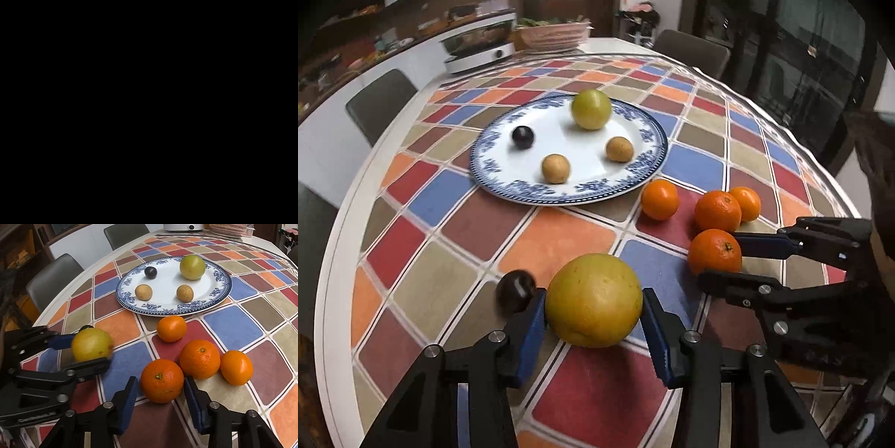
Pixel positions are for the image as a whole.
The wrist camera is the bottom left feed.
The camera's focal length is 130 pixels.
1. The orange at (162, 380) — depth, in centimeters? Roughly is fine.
About 11 centimeters.
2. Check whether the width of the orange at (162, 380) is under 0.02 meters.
Nope.
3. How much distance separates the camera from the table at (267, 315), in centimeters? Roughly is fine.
About 16 centimeters.
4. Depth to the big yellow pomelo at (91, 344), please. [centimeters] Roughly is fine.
About 13 centimeters.
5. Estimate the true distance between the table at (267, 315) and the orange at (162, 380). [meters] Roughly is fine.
About 0.19 meters.
